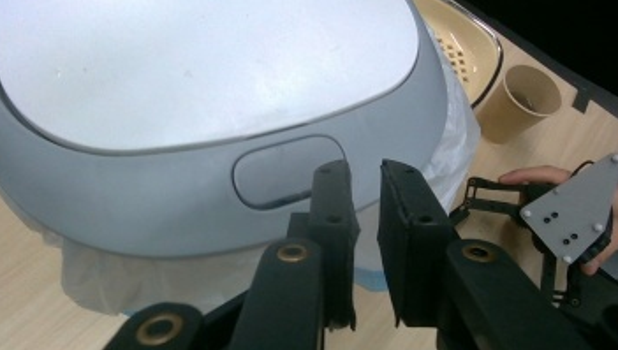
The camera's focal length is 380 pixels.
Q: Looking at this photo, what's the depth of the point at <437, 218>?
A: 78 mm
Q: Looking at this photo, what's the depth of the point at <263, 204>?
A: 132 mm
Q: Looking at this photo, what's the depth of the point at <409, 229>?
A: 77 mm
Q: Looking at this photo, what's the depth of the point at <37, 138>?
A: 126 mm
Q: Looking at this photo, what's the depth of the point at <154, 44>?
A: 148 mm
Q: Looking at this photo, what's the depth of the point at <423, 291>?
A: 79 mm
